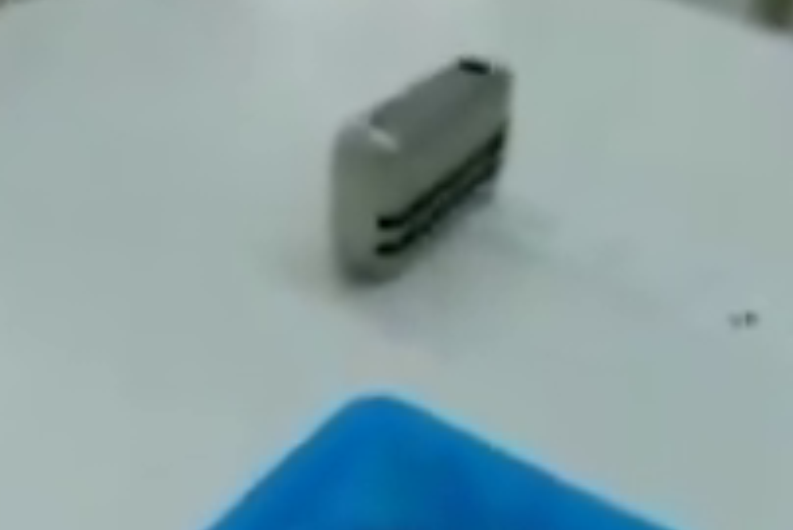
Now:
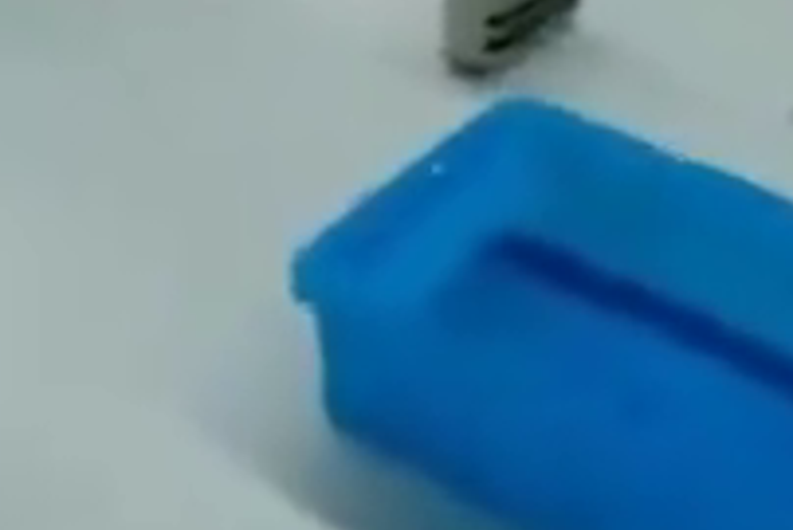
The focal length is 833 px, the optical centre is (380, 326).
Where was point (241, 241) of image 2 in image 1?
out of view
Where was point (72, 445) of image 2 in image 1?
out of view
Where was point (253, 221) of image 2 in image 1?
[77, 503]
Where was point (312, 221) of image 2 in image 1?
[143, 507]
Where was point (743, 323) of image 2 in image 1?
out of view
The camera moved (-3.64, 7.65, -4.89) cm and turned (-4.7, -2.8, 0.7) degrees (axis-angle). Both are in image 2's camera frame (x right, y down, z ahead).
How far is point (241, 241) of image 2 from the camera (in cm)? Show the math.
Same point in image 1: out of view, so can't triangulate
Estimated depth ≈ 30.0 cm
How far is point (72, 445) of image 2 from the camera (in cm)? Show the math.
Same point in image 1: out of view, so can't triangulate
Estimated depth ≈ 22.8 cm
